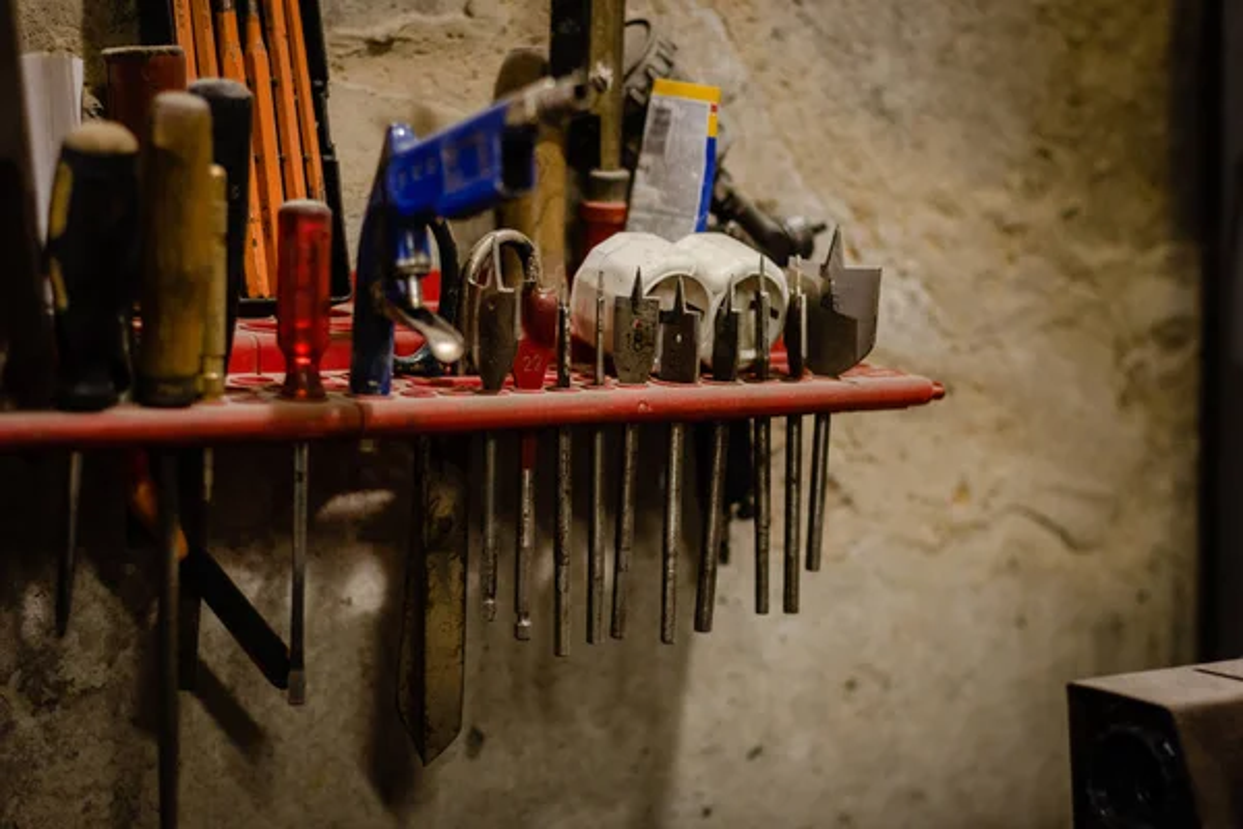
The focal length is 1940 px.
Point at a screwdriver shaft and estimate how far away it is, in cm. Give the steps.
Pixel: (299, 579)
Edge pixels: (297, 703), (301, 444)
Size in pixels = √((301 − 297)² + (703 − 444)²) = 259 px
Actual size ≈ 11.0 cm
Distance = focal length × actual size / size in pixels = 1940 × 11.0 / 259 = 82.4 cm
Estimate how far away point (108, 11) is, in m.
0.88
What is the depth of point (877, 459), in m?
1.11
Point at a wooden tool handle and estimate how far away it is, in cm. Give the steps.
Pixel: (175, 249)
Edge pixels: (170, 403), (179, 92)
Size in pixels = √((179 − 170)² + (403 − 92)²) = 311 px
Actual size ≈ 12.1 cm
Distance = focal length × actual size / size in pixels = 1940 × 12.1 / 311 = 75.5 cm
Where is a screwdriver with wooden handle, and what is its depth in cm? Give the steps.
Pixel: (90, 293)
Edge pixels: (61, 633), (102, 123)
Size in pixels = √((102 − 61)² + (633 − 123)²) = 512 px
Actual size ≈ 19.5 cm
Distance = focal length × actual size / size in pixels = 1940 × 19.5 / 512 = 73.9 cm
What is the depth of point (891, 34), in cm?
107.2
